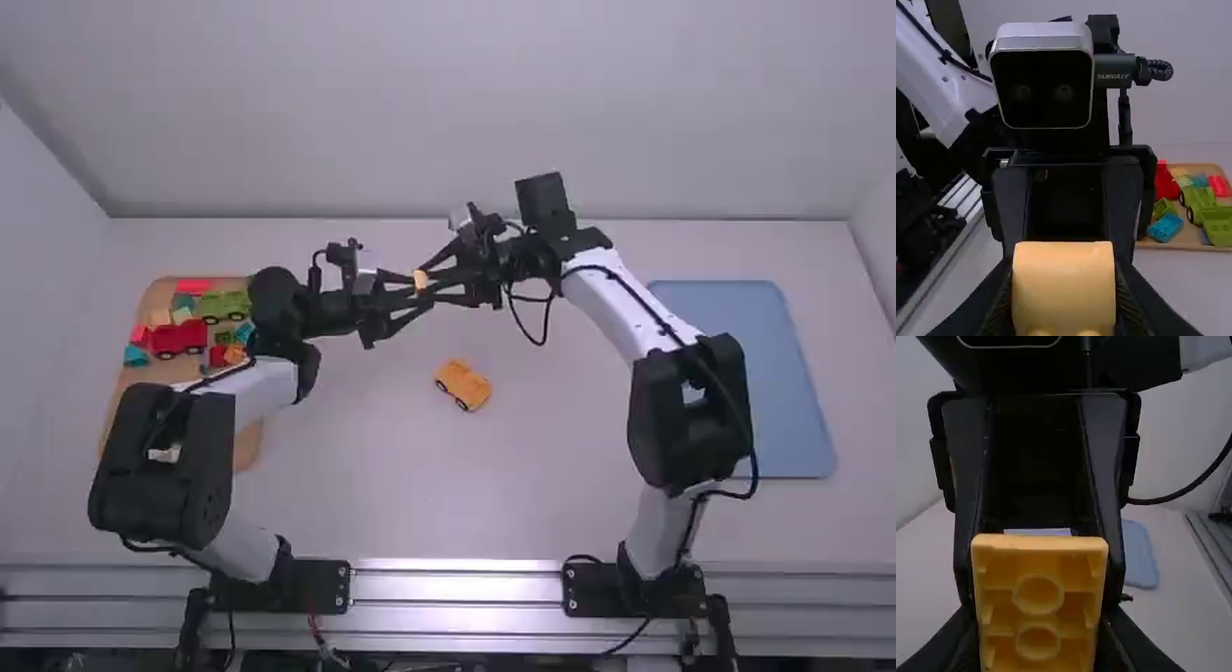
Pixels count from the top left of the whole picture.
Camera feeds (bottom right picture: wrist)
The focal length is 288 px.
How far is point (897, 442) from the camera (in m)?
0.58
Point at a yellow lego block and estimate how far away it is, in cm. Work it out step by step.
Location: (1040, 603)
Edge pixels: (975, 603), (1101, 603)
Span in the image = 1101 - 975 = 126 px
Physical span ≈ 3.1 cm
Distance from the camera = focal length * physical span / span in the image = 288 * 3.1 / 126 = 7.1 cm
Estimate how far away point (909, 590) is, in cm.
46.0
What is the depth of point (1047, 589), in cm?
7.0
